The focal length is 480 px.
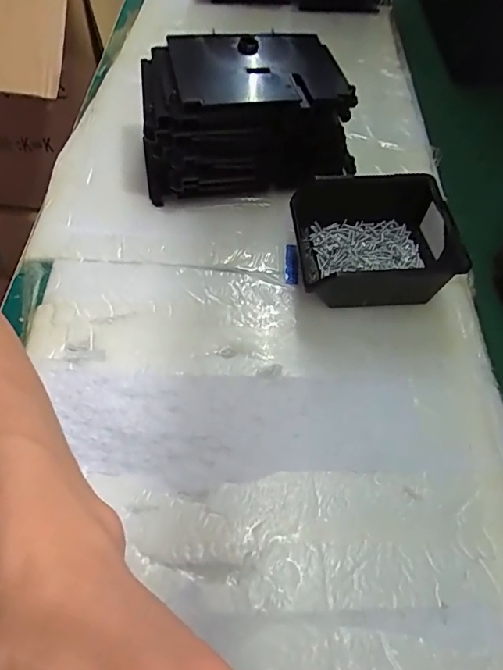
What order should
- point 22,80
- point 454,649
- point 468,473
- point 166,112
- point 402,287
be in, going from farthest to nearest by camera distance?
point 22,80, point 166,112, point 402,287, point 468,473, point 454,649

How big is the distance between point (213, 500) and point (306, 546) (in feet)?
0.23

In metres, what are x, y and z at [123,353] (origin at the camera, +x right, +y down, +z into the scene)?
(-0.108, 0.016, 0.408)

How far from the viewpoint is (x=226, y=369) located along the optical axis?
1.318ft

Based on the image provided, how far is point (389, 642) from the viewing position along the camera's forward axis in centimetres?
29.7

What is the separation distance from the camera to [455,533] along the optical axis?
0.33 meters

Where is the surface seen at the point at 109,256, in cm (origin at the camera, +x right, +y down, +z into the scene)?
(-13.8, -7.6, 46.9)

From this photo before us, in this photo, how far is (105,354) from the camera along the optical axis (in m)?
0.41

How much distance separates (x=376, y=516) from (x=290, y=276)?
224 millimetres

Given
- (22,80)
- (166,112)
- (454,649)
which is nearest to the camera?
(454,649)

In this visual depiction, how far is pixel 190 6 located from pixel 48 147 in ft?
1.08

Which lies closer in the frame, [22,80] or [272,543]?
[272,543]

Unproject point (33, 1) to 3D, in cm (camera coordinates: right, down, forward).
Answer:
(-26.9, -41.4, 59.6)

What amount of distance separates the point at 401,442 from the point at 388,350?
0.08 metres

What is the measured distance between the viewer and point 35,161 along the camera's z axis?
83.1 cm

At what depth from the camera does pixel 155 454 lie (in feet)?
1.19

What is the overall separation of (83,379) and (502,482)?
0.33 metres

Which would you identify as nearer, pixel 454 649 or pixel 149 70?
pixel 454 649

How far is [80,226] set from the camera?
19.31 inches

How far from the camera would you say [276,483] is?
35.0 cm

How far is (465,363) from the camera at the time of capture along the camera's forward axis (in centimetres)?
40.8

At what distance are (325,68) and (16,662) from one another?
1.804 feet

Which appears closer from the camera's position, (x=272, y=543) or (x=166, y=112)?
(x=272, y=543)
